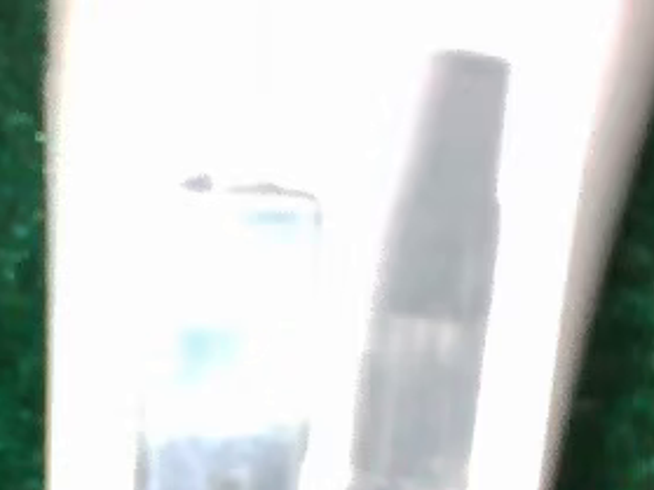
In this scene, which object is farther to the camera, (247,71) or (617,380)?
(617,380)

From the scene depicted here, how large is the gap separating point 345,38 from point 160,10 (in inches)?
0.48

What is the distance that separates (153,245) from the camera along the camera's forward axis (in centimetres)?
9.4

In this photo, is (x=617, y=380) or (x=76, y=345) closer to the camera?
(x=76, y=345)

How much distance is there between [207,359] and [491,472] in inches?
0.84

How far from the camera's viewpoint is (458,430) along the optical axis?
3.84 inches

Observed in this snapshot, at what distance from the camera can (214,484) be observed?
97 millimetres

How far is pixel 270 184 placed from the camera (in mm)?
95

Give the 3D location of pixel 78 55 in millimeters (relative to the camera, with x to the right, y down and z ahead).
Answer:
(-16, -13, 94)

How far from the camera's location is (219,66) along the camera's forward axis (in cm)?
9.3

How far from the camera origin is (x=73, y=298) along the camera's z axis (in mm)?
95

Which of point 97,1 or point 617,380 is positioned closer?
point 97,1

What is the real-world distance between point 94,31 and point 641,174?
45 millimetres

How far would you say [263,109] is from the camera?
9.4cm

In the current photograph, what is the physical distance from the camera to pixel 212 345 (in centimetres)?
9.5

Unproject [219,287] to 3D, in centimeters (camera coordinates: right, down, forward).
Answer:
(-0.7, 0.3, 9.5)

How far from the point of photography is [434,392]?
0.319ft

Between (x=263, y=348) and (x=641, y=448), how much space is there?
0.04 m

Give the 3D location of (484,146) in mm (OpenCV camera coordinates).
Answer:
(10, -6, 96)

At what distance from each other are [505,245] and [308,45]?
0.062ft
